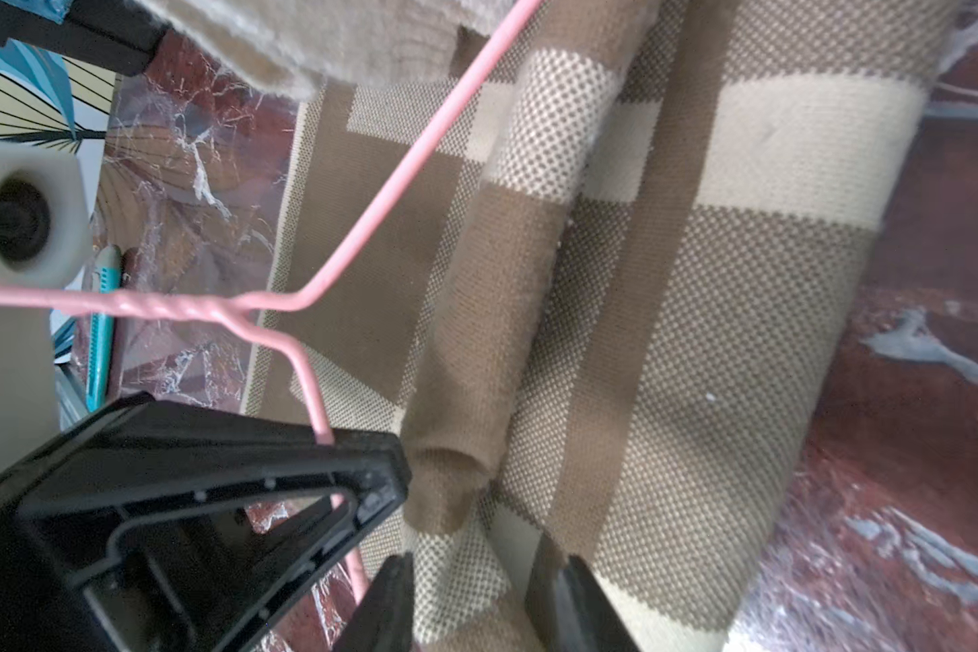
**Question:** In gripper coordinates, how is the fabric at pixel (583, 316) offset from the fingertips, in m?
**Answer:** 0.035 m to the right / 0.018 m up / 0.080 m forward

